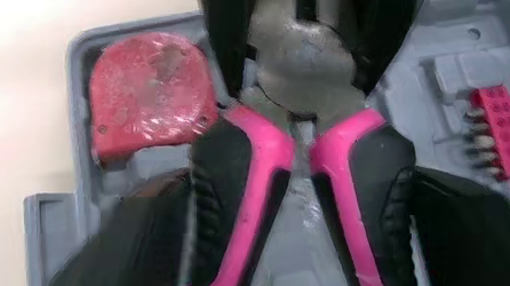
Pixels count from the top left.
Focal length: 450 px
The width of the tape measure is 60 mm.
The straight-line distance between the tape measure and the pliers is 139 mm.
Ranking the pliers and the tape measure by depth, the farther comes out as the tape measure.
